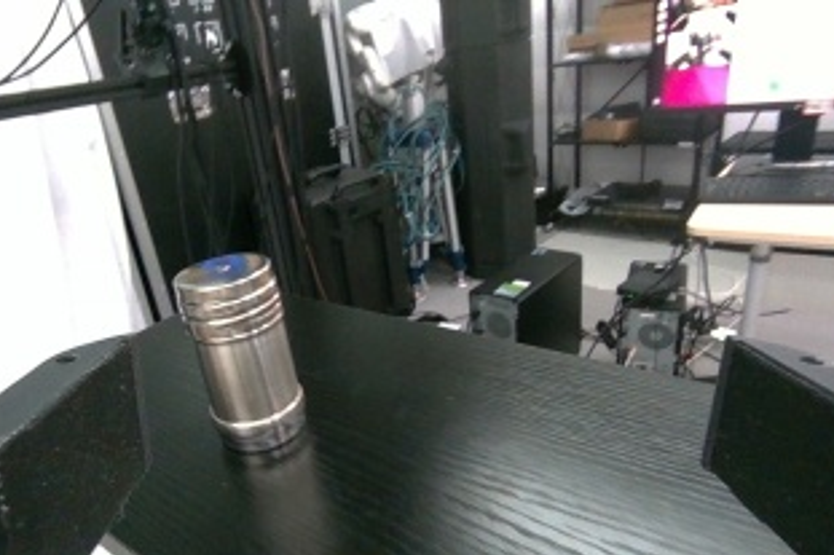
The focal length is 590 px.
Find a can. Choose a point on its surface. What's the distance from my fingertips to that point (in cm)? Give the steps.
Where the fingertips would meet: pixel (415, 353), depth ≈ 11.2 cm
Can: pixel (240, 352), depth ≈ 23.7 cm
Ahead = object depth − fingertip depth = 23.7 − 11.2 = 12.5 cm
Right of the fingertips ≈ -6.1 cm
Down from the fingertips ≈ 0.7 cm
Straight-line distance = √(ahead² + right² + down²) = √(12.5² + (-6.1)² + 0.7²) = 13.9 cm
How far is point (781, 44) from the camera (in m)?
1.203
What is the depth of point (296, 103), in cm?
225.6
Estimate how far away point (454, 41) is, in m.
2.231
